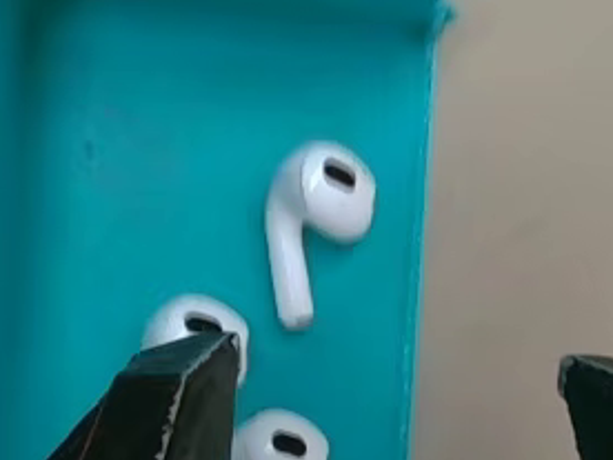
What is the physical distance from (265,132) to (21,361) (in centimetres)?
6.1

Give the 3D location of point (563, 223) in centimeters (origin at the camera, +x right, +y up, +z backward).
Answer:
(4.9, 0.1, -16.4)

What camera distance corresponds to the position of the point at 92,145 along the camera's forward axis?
16.2 cm

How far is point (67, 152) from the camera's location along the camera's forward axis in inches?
6.34

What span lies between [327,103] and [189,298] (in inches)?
1.78

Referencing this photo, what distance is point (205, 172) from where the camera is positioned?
6.50 inches

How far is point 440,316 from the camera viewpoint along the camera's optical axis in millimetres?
161

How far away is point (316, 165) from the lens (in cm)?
15.7

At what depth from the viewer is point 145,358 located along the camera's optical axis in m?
0.093

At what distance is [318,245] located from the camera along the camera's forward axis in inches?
6.53

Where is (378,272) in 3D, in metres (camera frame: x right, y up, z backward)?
(0.014, -0.008, -0.165)

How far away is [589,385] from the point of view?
3.74 inches

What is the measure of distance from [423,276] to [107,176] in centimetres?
6.1

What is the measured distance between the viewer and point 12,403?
0.505 ft

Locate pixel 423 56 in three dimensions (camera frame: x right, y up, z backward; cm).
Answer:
(2.3, 3.3, -16.8)
